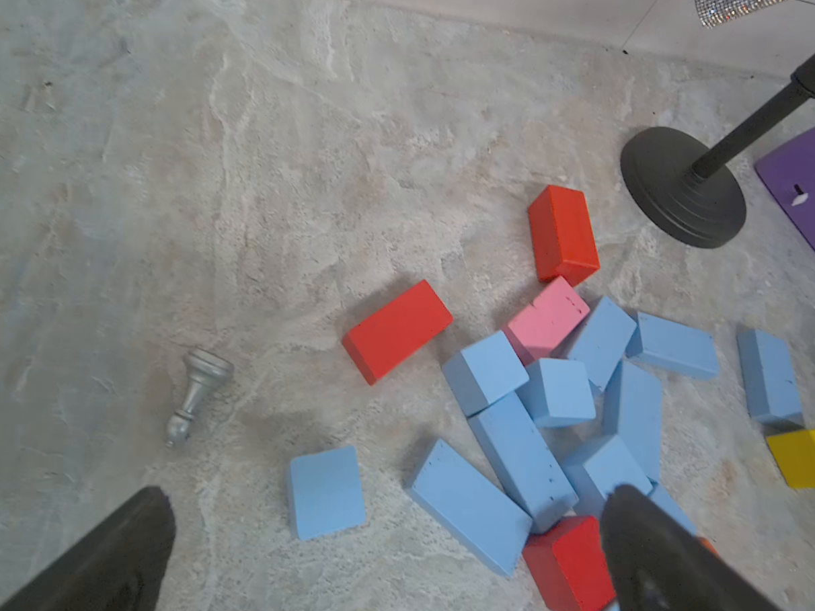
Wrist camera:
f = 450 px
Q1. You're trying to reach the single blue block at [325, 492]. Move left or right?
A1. Easy: left.

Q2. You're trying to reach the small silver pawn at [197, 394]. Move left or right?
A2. Easy: left.

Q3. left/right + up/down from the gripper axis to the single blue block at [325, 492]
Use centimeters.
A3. Go 2.7 cm left and 8.2 cm down.

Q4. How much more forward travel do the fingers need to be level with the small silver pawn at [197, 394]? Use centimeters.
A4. Around 9.4 cm forward.

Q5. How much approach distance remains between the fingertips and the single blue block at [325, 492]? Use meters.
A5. It's 0.061 m.

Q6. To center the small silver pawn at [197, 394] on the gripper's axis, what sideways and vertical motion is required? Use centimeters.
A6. It's 8.8 cm left and 6.3 cm down in the gripper's frame.

